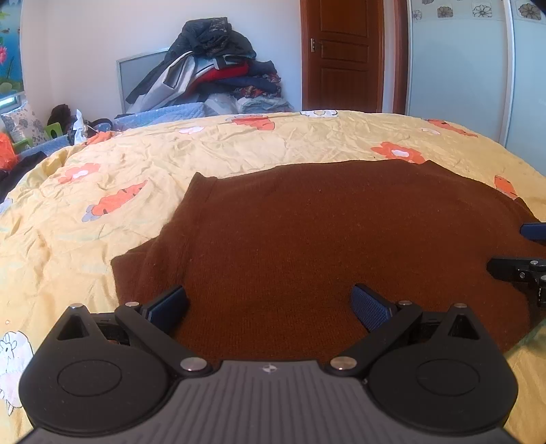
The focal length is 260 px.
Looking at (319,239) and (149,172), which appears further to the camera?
(149,172)

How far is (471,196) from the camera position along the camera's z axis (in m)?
0.238

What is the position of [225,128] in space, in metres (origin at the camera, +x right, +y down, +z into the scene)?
(-0.088, -0.197, 0.479)

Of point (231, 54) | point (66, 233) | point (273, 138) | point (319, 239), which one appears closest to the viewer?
point (319, 239)

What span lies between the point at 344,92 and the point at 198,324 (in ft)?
8.682

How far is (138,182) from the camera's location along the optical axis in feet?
0.987

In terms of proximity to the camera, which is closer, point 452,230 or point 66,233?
point 452,230

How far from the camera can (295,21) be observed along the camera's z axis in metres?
1.778

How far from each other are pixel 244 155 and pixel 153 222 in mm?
188

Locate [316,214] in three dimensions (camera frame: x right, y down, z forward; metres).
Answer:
(0.040, -0.011, 0.213)

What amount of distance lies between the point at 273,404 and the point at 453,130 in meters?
0.791

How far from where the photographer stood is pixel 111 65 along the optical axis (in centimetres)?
173.7

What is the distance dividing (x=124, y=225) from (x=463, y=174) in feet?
1.519

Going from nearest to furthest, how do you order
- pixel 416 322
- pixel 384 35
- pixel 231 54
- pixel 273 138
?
pixel 416 322 → pixel 273 138 → pixel 231 54 → pixel 384 35

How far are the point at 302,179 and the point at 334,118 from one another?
381 mm

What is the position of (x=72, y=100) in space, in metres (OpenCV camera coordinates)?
(-2.040, -1.317, 1.813)

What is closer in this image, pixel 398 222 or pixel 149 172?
pixel 398 222

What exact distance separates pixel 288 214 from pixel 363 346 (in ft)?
0.510

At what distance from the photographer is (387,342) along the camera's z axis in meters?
0.067

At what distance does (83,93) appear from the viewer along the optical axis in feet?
5.938

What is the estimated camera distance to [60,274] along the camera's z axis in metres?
0.167

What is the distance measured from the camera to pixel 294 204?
0.230 metres

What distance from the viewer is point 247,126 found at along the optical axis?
504mm
